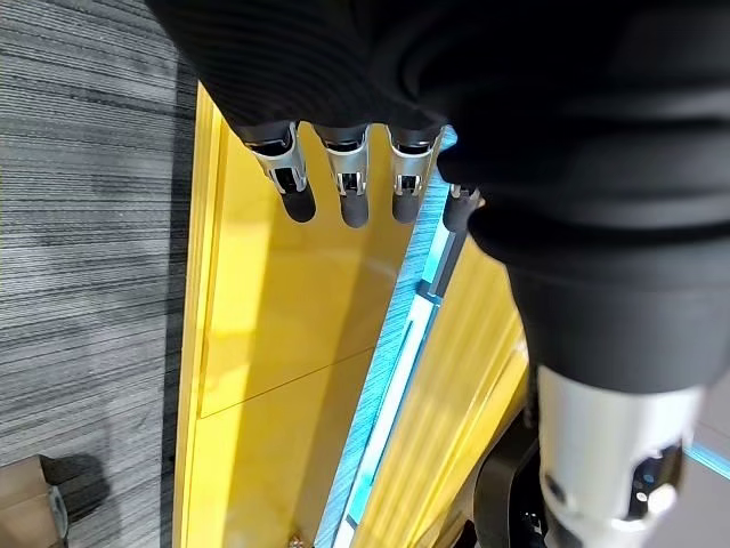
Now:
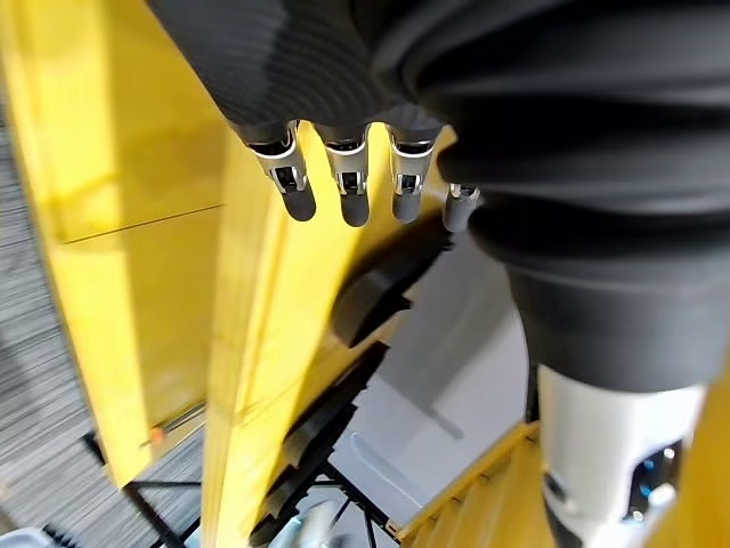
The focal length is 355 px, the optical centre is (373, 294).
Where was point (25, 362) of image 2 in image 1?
[124, 512]
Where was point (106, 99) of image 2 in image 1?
[260, 306]
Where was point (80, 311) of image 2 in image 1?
[196, 473]
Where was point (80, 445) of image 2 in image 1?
out of view
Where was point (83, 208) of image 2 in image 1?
[224, 386]
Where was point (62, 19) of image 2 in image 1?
[244, 260]
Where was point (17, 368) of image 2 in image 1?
[116, 517]
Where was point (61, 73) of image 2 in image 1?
[235, 294]
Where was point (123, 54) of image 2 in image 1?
[278, 274]
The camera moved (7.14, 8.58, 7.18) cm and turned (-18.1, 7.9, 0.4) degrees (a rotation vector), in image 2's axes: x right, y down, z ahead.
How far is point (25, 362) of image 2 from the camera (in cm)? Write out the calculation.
Same point in image 1: (124, 512)
Lens distortion: small
Corrected for the turn = (124, 512) rotated by (18.1, -7.9, -0.4) degrees = (86, 395)
Shift in x = 86 − 25 = 61 px
Pixels from centre = 86 − 373 = -287 px
Depth = (focal length × move right − pixels from centre × move ahead) ÷ shift = (355 × 7.14 − (-287) × 7.18) ÷ 61 = (2534.7 − (-2060.66)) ÷ 61 = 4595.36 ÷ 61 = 75.3 cm
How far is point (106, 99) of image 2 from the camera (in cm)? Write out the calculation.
Same point in image 1: (260, 306)
Lens distortion: small
Corrected for the turn = (260, 306) rotated by (18.1, -7.9, -0.4) degrees = (196, 189)
Shift in x = 196 − 106 = 90 px
Pixels from centre = 196 − 373 = -177 px
Depth = (focal length × move right − pixels from centre × move ahead) ÷ shift = (355 × 7.14 − (-177) × 7.18) ÷ 90 = (2534.7 − (-1270.86)) ÷ 90 = 3805.56 ÷ 90 = 42.3 cm
